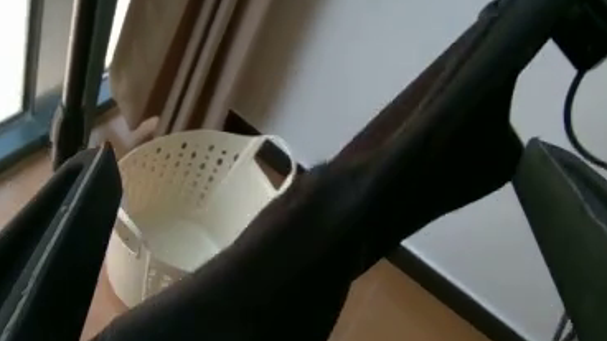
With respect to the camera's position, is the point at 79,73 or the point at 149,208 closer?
the point at 79,73

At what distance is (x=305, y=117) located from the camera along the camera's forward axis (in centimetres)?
159.4

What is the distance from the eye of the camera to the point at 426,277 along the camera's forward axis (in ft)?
5.429

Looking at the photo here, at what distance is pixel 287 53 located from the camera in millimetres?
1505

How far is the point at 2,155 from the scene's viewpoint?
131.8 cm

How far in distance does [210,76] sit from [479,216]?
82.3cm

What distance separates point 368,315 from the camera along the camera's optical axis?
1532 mm

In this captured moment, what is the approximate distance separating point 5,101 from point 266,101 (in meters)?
0.718

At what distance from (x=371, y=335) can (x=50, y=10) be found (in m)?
1.159

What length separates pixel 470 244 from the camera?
1537 mm

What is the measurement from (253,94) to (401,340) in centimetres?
84.9

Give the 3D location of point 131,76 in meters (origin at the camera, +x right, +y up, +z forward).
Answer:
(-0.459, 0.250, 1.402)

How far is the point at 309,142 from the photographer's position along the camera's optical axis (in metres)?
1.635

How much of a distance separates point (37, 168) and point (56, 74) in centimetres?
26.4

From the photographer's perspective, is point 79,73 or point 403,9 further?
point 403,9

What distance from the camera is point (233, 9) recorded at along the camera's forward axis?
4.116 ft

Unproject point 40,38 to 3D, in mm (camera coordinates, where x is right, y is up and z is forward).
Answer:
(-614, 308, 1216)

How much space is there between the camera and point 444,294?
5.421ft

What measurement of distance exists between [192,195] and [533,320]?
1.050m

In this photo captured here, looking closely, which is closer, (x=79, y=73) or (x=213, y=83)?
(x=79, y=73)

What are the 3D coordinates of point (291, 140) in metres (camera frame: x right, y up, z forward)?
(-0.041, 0.092, 1.650)
